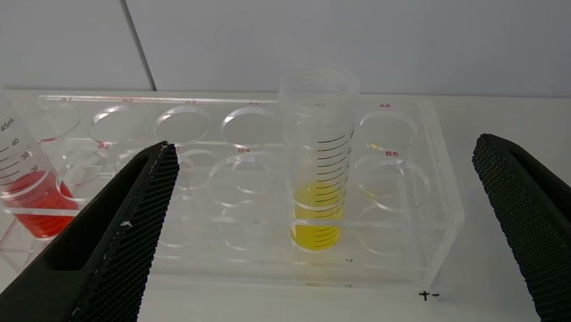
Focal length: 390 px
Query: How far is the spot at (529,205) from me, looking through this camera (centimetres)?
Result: about 9.3 cm
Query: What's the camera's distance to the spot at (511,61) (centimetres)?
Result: about 30.8 cm
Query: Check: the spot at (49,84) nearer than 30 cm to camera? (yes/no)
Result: no
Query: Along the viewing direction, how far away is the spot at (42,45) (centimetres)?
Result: about 32.6 cm
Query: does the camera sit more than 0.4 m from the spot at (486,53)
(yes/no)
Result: no
